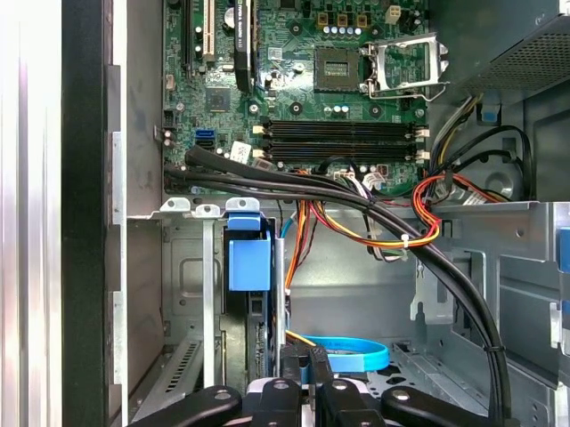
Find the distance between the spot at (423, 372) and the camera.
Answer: 27.9 centimetres
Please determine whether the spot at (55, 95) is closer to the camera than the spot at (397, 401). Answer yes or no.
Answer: no
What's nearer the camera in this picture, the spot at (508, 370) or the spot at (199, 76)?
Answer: the spot at (508, 370)
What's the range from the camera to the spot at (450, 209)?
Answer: 28.6 centimetres
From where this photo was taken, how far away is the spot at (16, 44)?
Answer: 32.4 centimetres
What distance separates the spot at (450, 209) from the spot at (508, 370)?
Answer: 12.2 centimetres
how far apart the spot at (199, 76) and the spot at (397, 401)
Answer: 30.5 centimetres
